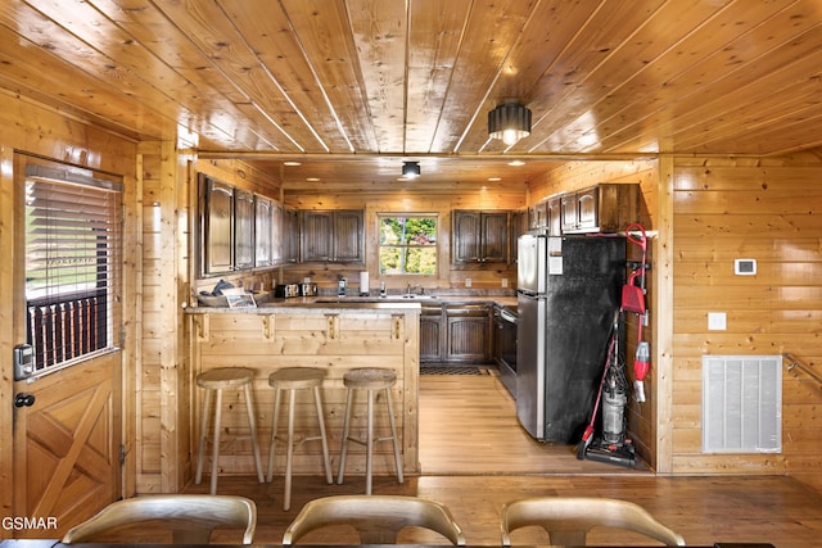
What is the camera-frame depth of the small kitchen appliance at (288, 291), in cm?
657.8
